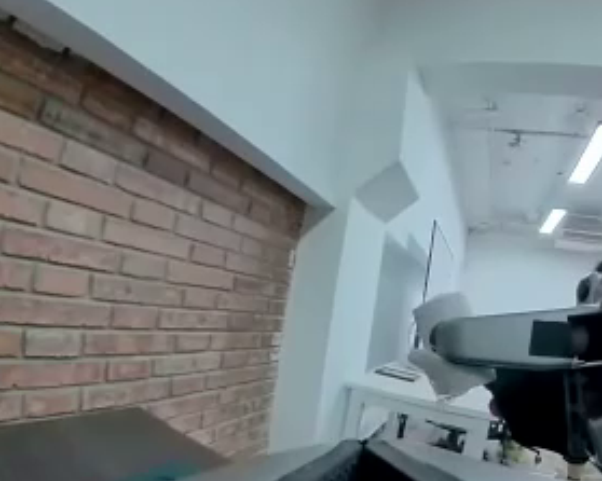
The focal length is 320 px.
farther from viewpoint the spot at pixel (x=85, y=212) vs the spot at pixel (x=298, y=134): spot at pixel (x=298, y=134)
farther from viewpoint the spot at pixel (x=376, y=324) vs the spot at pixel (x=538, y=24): spot at pixel (x=376, y=324)
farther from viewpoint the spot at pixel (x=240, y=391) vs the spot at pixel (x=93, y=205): spot at pixel (x=240, y=391)
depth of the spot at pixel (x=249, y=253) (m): 1.037
